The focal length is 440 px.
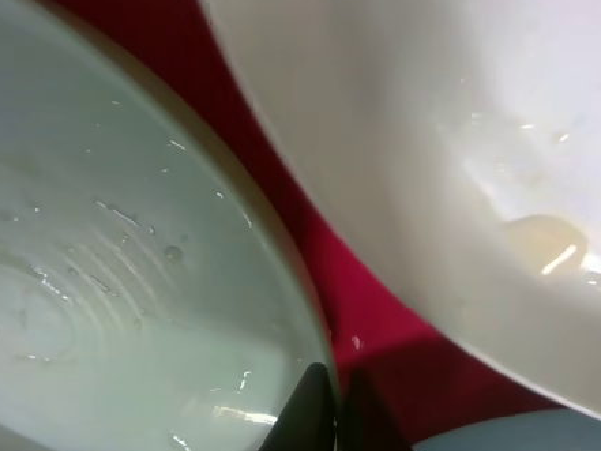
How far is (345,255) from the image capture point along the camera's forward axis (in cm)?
9.3

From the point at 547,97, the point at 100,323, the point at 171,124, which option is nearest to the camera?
the point at 547,97

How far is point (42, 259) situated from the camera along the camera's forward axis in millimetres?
117

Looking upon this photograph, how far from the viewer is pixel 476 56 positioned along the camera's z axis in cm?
6.1

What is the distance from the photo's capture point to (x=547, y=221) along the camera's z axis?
0.232 ft

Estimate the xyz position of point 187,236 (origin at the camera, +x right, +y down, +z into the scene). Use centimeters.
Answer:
(-2.5, 0.2, 10.0)

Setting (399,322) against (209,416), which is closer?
(399,322)

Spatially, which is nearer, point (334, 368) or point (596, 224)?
point (596, 224)

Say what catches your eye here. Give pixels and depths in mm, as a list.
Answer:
- white plate [519,185]: 69 mm

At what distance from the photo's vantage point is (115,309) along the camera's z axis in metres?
0.118

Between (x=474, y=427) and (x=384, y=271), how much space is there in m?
0.057

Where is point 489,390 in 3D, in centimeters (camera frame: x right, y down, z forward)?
(4.5, 3.9, 10.1)

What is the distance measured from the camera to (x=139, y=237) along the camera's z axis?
10.4 cm

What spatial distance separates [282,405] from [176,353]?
0.031 m

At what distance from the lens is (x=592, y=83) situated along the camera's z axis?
0.196 feet

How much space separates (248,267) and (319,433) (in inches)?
1.58

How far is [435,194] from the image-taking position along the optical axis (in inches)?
2.69

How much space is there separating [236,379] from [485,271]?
0.073 meters
